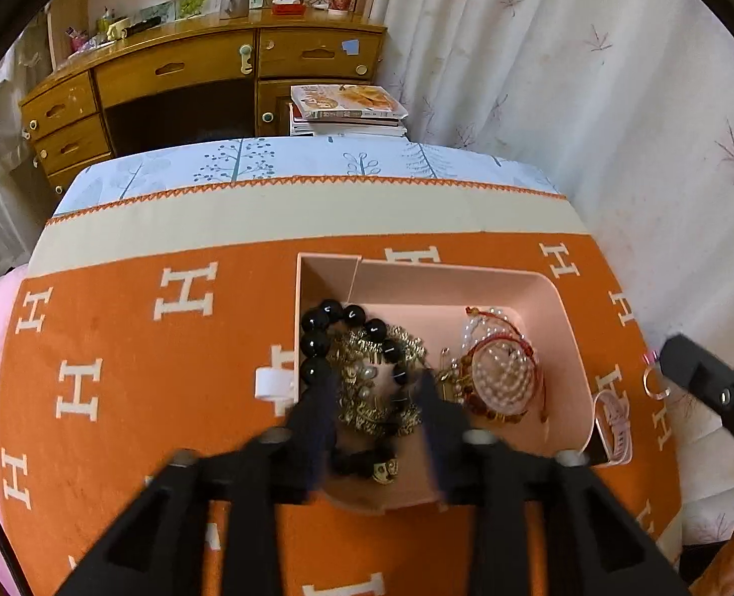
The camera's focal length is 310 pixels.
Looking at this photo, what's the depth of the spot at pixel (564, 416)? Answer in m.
0.170 m
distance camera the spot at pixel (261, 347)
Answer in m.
0.187 m
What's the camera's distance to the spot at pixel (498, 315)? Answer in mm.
225 mm
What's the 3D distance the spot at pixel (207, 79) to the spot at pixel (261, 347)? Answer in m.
0.848 m
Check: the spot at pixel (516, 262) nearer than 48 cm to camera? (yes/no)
Yes
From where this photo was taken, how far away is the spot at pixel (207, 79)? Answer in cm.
60.9 cm
